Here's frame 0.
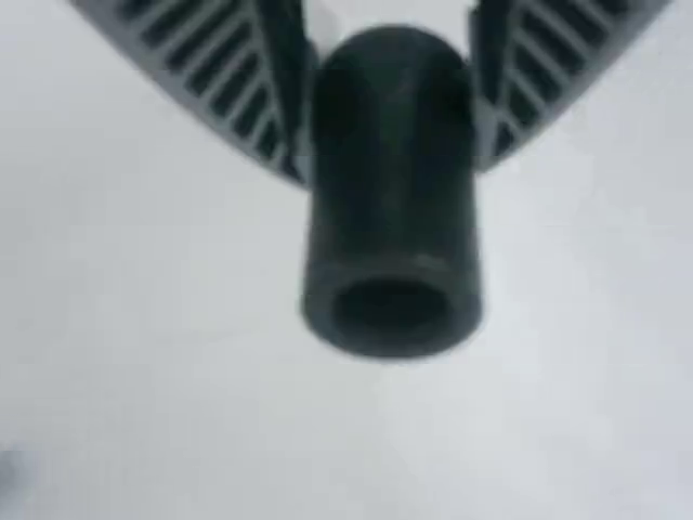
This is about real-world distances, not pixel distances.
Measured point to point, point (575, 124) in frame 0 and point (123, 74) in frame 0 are 6.6 inches apart.
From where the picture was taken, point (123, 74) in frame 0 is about 7.1 inches away.
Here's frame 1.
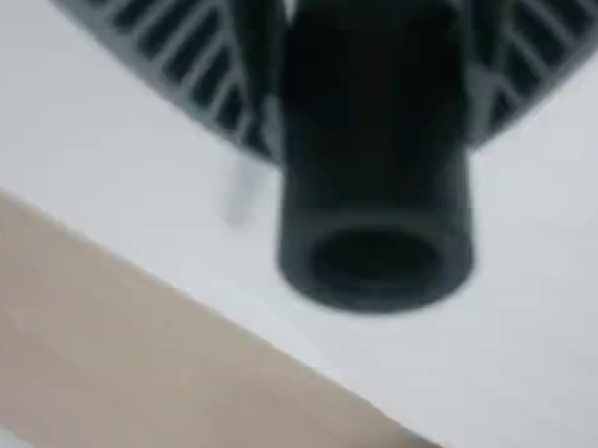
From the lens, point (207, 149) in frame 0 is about 7.5 inches away.
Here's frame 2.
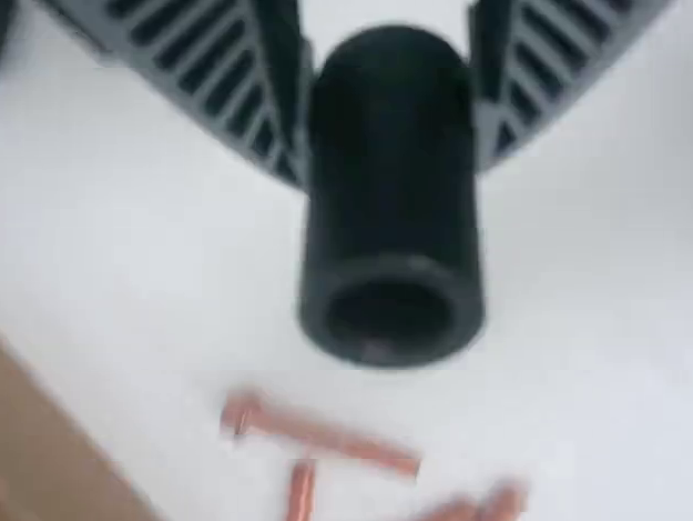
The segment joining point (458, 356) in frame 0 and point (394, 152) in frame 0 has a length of 5.8 inches.
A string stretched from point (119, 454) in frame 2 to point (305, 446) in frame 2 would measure 4.0 inches.
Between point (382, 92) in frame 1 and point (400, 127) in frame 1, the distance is 0.2 inches.
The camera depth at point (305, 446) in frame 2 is 11.2 inches.
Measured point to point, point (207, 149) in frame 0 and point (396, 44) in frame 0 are 3.8 inches apart.
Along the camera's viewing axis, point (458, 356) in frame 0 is 9.1 inches out.
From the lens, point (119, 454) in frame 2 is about 10.8 inches away.
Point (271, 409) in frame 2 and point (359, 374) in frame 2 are 2.2 inches apart.
